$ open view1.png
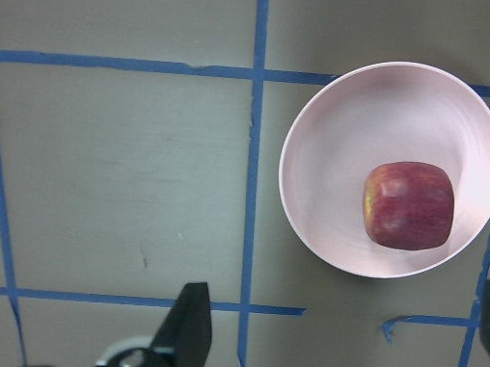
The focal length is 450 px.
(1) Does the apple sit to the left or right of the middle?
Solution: right
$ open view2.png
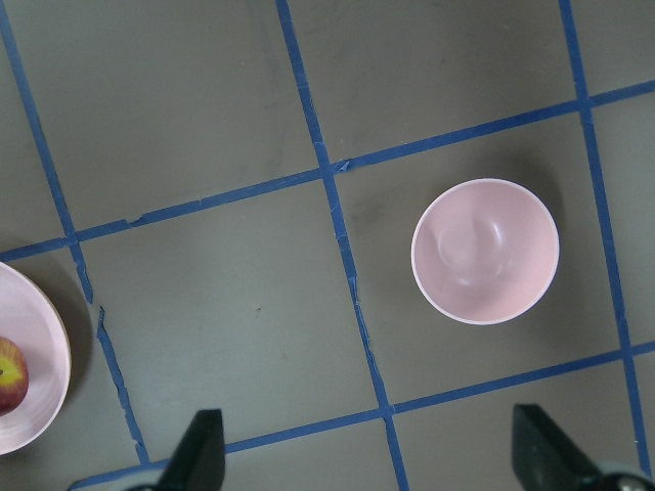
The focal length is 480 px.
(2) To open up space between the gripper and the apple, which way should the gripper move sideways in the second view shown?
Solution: right
